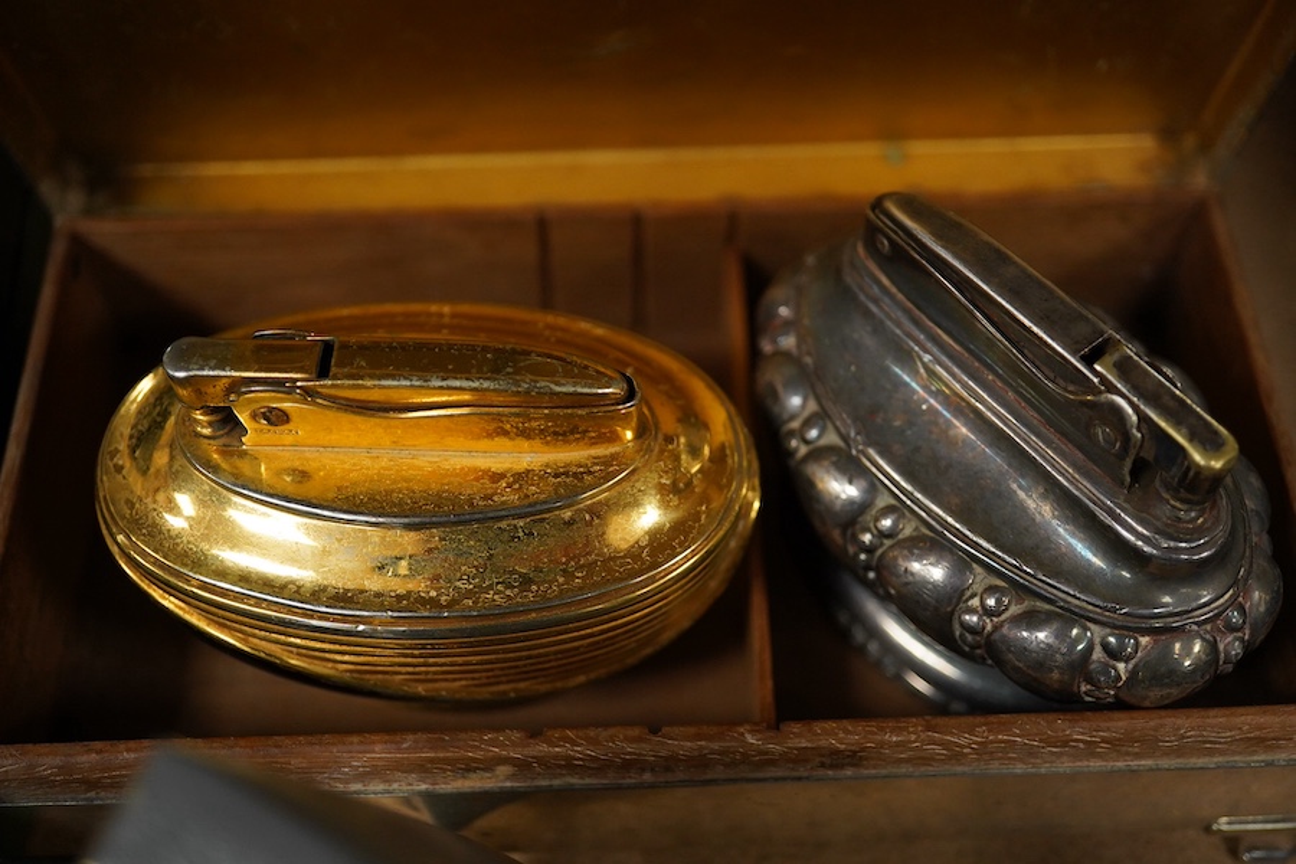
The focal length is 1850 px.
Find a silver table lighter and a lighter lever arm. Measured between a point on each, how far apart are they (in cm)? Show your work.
Silver table lighter: at (1013, 471), depth ≈ 25.5 cm
Lighter lever arm: at (401, 392), depth ≈ 24.7 cm
Difference in the image plane ≈ 8.4 cm
Depth difference = 25.5 - 24.7 = 0.8 cm
Total distance = sqrt(difference in the image plane^2 + depth difference^2) = sqrt(8.4^2 + 0.8^2) = 8.4 cm
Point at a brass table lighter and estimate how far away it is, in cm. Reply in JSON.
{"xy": [432, 496], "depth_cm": 25.1}
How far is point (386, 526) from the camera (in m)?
0.25
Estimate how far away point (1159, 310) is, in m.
0.32
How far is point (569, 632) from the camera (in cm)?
25.2
